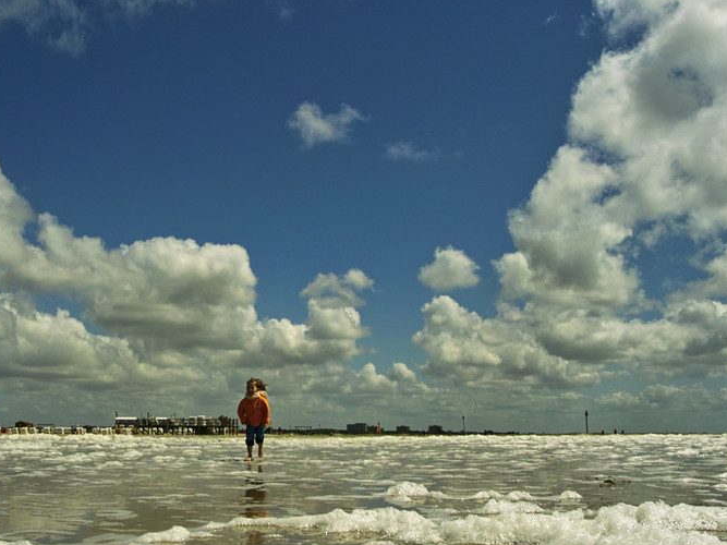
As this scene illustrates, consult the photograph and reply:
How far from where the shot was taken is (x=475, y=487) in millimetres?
12632

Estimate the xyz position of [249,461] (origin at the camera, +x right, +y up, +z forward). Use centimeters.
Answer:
(-368, -610, 1990)

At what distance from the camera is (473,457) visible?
83.2 ft

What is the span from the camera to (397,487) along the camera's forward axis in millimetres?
11570

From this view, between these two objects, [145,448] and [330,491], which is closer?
[330,491]

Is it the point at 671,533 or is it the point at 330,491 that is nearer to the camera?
the point at 671,533

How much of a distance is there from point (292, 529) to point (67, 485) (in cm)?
707

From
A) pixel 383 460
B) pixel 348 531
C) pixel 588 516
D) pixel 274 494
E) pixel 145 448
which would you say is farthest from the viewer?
pixel 145 448

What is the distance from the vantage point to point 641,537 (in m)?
6.24

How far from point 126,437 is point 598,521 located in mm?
63084

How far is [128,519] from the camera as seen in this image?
7.95 meters

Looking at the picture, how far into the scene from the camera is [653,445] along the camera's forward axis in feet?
141

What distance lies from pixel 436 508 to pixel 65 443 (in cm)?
4108

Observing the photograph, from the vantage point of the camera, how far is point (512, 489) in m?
12.1

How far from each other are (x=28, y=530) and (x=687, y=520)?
8.12 m

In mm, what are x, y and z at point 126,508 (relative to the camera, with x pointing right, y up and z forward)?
(-3487, -3497, 8970)

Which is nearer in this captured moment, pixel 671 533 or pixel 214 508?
pixel 671 533

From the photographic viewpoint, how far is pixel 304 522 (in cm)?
785

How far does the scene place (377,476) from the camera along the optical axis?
50.2ft

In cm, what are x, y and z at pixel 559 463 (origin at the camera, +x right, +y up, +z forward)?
(614, -610, 2047)

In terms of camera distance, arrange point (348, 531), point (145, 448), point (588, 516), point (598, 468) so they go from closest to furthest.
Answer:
point (348, 531), point (588, 516), point (598, 468), point (145, 448)

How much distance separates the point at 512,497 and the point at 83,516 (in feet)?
22.4

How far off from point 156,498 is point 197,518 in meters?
2.46
